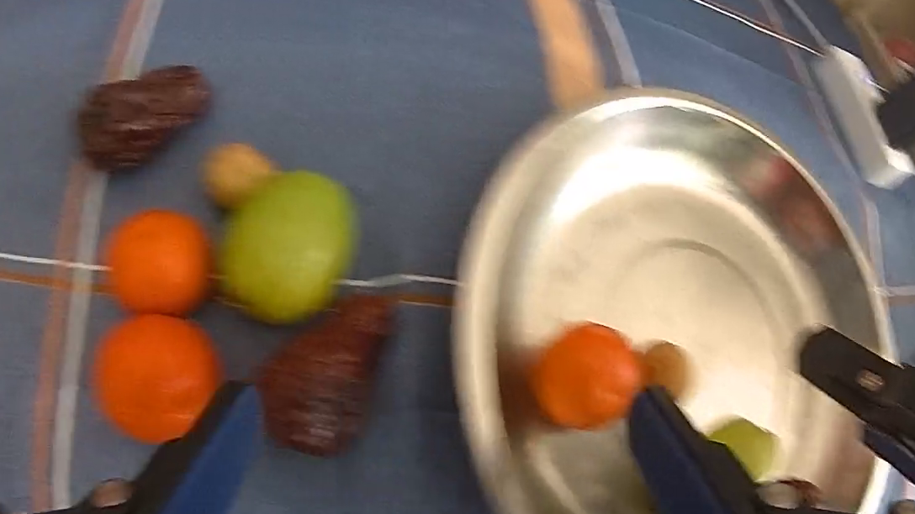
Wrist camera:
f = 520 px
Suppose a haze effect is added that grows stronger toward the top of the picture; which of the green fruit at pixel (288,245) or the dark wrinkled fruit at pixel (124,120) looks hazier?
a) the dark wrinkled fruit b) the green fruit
a
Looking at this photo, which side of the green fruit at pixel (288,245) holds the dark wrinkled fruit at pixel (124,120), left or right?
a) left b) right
a
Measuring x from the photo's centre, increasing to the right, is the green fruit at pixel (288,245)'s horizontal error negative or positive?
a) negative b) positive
a
